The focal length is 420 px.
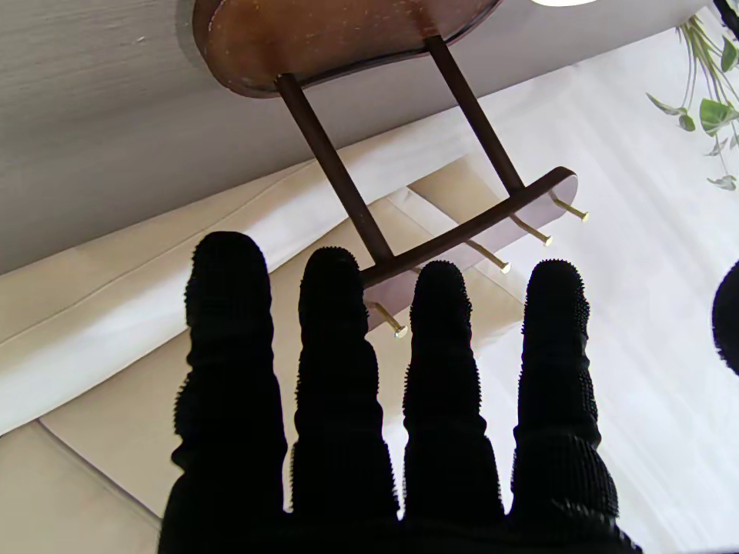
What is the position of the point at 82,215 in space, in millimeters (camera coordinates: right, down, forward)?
(-235, -51, 368)

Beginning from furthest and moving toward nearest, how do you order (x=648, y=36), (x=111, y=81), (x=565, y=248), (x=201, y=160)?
(x=648, y=36)
(x=565, y=248)
(x=201, y=160)
(x=111, y=81)

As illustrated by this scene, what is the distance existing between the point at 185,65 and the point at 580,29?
0.51 m

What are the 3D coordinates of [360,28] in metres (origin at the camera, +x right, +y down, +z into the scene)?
(-0.005, -0.169, 0.285)

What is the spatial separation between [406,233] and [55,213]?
32.8 cm

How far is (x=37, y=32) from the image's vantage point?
0.621 feet

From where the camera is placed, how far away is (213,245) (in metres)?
0.10

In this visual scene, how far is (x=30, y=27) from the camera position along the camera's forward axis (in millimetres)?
186

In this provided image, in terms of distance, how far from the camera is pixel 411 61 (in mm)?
380

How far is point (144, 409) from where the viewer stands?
41.6 cm

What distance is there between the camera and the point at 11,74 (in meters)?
0.20

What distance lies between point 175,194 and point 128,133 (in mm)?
135

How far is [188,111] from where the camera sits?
0.30m

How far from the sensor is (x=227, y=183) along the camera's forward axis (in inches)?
18.06

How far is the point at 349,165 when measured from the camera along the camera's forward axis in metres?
0.51

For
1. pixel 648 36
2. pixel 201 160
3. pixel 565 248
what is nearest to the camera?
pixel 201 160

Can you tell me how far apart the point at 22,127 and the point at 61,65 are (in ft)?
0.16

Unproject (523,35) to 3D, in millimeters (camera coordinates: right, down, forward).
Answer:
(171, -270, 450)

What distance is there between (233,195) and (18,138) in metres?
0.24

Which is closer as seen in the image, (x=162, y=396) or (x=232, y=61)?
(x=232, y=61)

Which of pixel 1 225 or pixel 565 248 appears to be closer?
pixel 1 225

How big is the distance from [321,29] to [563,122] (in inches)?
19.14
